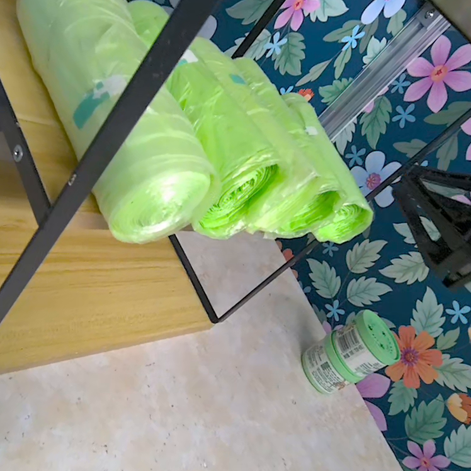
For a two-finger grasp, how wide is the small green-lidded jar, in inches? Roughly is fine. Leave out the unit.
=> 3
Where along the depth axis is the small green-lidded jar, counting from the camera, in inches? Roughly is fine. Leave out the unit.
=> 21
